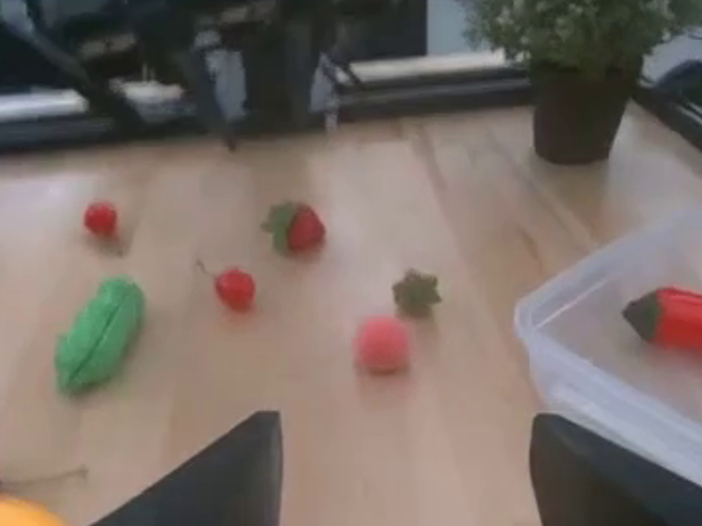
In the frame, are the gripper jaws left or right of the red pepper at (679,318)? left
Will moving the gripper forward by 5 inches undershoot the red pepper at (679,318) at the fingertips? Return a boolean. True
